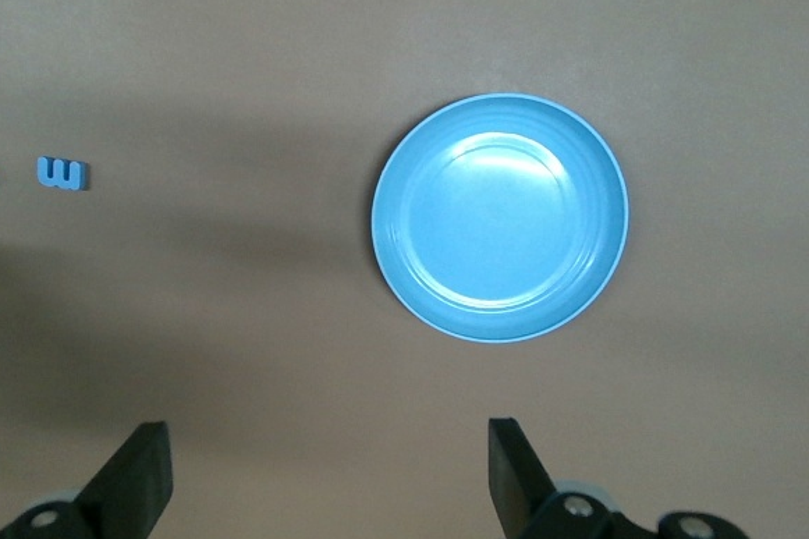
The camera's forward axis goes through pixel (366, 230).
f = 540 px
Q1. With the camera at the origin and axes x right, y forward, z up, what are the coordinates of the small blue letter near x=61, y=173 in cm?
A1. -25.2, 44.3, 4.7

